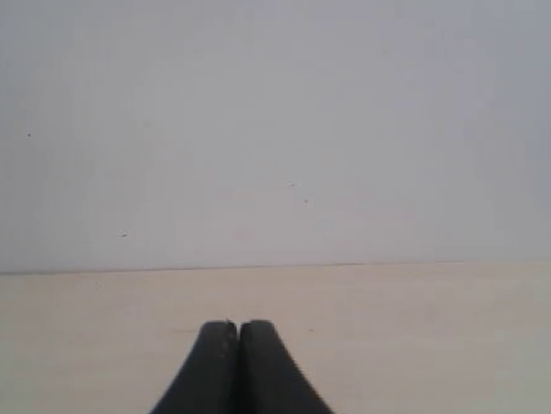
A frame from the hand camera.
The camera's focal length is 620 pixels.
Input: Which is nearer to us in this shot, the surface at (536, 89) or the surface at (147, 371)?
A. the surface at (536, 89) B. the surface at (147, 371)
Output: B
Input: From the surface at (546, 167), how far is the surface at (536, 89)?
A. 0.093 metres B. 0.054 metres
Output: A
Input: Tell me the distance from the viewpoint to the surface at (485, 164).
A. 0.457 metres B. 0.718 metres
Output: B
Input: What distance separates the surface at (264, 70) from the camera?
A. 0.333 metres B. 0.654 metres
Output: B
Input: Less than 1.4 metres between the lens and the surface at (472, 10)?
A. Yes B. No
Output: A
